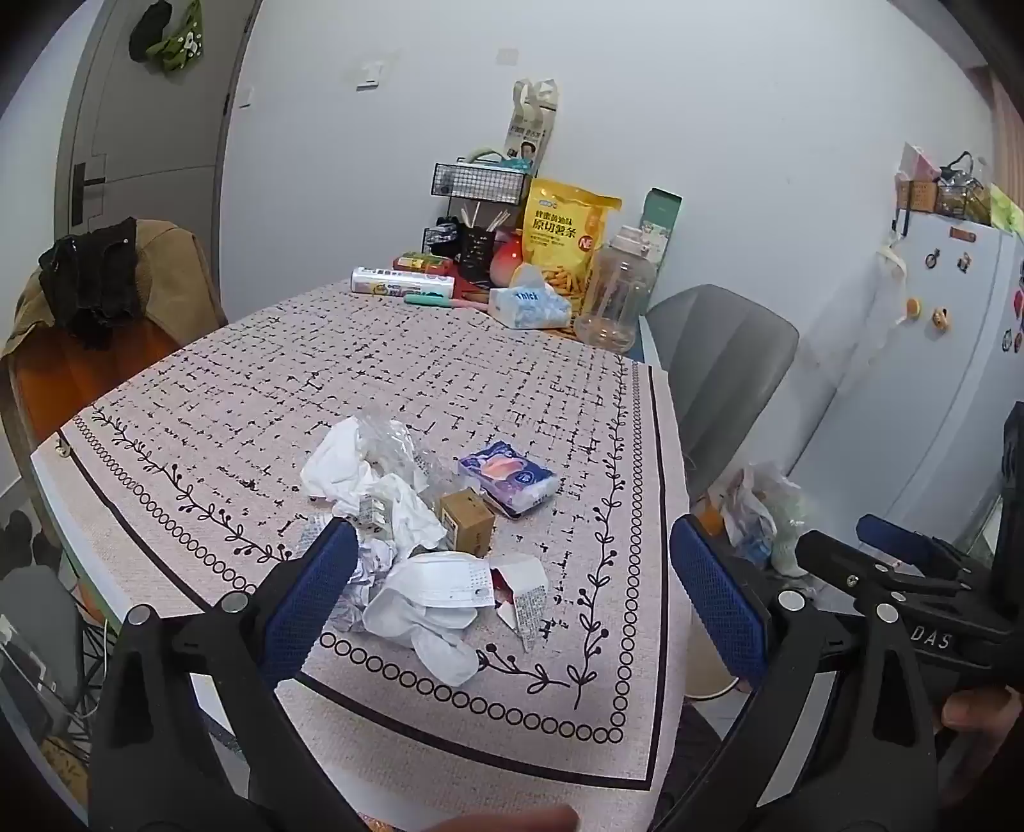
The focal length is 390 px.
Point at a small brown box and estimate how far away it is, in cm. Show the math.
Position in the image: (464, 515)
Edges: (438, 515), (493, 526)
Apparent size = √((493 − 438)² + (526 − 515)²) = 56 px
Actual size ≈ 3.7 cm
Distance = focal length × actual size ÷ apparent size = 390 × 3.7 ÷ 56 = 25.8 cm
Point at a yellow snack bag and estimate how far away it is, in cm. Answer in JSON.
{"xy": [563, 223], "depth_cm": 78.8}
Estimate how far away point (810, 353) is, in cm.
98.5
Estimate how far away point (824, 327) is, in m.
0.915
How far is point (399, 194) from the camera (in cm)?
112.5
